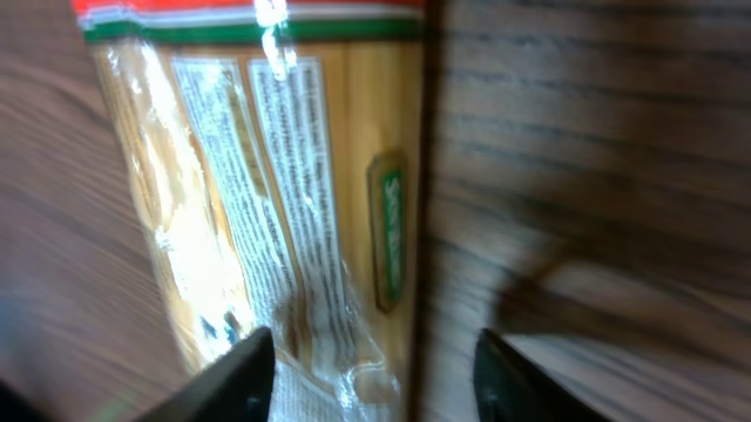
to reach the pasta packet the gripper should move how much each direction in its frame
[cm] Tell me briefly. The pasta packet is 2.1 centimeters left, 6.2 centimeters up and 0.4 centimeters forward.
